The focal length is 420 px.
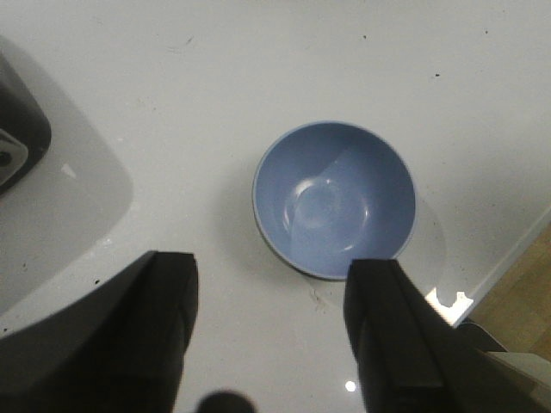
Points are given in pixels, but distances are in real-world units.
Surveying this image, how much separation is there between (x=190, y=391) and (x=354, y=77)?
347mm

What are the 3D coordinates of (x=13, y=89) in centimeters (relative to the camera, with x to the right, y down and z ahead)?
(-22.6, -8.4, 36.7)

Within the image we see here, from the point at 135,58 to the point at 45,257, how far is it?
22.8 centimetres

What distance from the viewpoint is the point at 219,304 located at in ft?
1.257

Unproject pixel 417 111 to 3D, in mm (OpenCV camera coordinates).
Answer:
(150, -80, 448)

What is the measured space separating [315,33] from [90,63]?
0.823 ft

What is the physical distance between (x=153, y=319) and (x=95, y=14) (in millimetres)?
491

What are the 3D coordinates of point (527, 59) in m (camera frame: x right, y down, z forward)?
(0.277, -0.141, 0.470)

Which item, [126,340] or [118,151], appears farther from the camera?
[118,151]

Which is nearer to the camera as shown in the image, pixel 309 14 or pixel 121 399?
pixel 121 399

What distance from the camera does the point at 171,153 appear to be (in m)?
0.432

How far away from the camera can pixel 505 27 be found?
0.483 metres

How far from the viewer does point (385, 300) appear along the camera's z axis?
0.095 metres

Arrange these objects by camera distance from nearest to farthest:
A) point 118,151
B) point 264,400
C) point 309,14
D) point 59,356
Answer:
point 59,356 → point 264,400 → point 118,151 → point 309,14

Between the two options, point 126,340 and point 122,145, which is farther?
point 122,145

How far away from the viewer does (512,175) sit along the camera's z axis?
42.5 centimetres

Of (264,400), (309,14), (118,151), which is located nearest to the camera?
(264,400)

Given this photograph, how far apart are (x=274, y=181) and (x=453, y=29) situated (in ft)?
0.952

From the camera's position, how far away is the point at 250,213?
0.411 meters

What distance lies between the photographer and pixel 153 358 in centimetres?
8.0

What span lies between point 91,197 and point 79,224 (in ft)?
0.094

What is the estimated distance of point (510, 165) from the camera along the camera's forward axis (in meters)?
0.429

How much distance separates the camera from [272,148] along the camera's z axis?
0.348m
